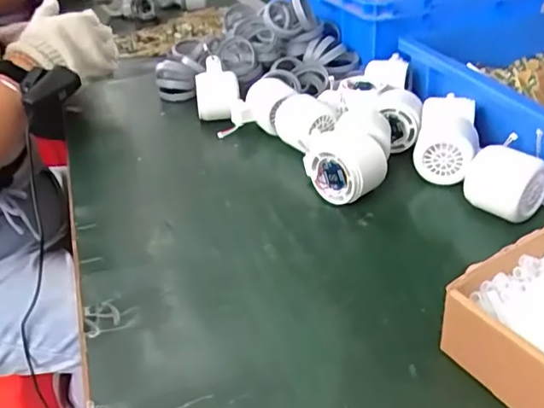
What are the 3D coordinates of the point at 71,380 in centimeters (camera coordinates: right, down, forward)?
(-29.9, 26.3, 81.8)

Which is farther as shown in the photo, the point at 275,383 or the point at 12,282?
the point at 12,282

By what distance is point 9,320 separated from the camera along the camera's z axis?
2.148 ft

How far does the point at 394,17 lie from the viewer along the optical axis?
712 mm

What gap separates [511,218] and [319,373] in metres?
0.229

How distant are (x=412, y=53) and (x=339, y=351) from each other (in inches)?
17.29

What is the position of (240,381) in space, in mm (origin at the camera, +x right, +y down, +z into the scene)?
(-20, 114, 352)

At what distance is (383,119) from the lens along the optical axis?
0.589m

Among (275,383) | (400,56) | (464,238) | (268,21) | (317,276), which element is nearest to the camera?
(275,383)

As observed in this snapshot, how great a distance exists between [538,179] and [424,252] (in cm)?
11.3

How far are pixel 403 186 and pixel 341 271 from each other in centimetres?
16.8

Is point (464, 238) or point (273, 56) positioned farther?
point (273, 56)

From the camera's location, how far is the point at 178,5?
119.9 centimetres

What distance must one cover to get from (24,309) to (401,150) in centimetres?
48.2

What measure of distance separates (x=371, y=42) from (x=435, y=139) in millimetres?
244

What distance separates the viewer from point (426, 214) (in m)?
0.532

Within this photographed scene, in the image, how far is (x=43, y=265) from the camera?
0.702 metres

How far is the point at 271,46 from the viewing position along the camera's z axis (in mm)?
778

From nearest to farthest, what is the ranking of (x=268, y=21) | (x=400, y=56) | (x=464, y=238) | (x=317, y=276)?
1. (x=317, y=276)
2. (x=464, y=238)
3. (x=400, y=56)
4. (x=268, y=21)

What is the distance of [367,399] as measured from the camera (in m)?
0.338

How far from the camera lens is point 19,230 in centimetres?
70.5

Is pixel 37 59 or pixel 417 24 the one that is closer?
pixel 37 59

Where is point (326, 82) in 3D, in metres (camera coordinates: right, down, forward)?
(0.074, -0.165, 0.744)
